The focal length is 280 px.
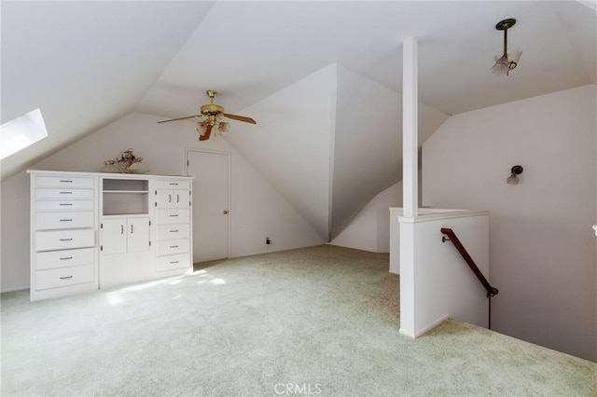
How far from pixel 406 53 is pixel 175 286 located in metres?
3.64

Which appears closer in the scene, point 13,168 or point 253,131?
point 13,168

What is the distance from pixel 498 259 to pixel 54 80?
5.44m

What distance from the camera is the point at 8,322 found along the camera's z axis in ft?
8.32

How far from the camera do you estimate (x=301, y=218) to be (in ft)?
20.9

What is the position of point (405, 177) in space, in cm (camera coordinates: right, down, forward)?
(95, -19, 248)

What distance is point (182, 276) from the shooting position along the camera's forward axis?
13.1 ft

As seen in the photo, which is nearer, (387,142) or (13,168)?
(13,168)

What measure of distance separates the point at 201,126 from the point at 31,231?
2211 mm

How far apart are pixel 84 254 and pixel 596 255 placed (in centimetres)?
623

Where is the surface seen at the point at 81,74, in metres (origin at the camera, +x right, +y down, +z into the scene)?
(-1.52, -0.87, 1.95)

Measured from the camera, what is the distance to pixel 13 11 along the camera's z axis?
986 millimetres

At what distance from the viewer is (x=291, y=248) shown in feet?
20.2

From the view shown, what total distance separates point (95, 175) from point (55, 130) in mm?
872

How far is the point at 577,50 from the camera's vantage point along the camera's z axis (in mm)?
2629

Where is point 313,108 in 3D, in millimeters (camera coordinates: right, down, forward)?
(194, -1133, 3504)

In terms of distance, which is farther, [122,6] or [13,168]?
[13,168]

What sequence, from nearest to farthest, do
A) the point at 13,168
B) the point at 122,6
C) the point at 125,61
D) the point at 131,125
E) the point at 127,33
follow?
the point at 122,6
the point at 127,33
the point at 125,61
the point at 13,168
the point at 131,125

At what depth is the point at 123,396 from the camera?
5.26 feet

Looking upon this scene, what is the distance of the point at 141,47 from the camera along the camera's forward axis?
81.4 inches

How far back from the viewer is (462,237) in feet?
9.57

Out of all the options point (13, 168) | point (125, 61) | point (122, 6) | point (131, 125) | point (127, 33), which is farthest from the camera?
point (131, 125)

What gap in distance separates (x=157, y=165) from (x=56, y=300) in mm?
2227
